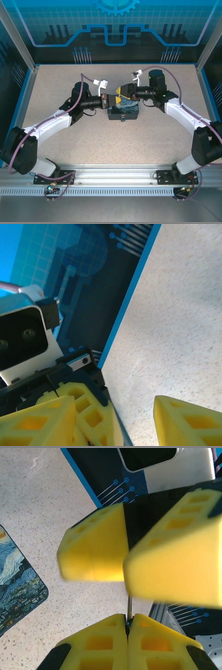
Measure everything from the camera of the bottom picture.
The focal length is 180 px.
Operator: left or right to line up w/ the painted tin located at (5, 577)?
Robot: Left.
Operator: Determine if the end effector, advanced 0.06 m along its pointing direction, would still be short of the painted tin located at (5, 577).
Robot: Yes.
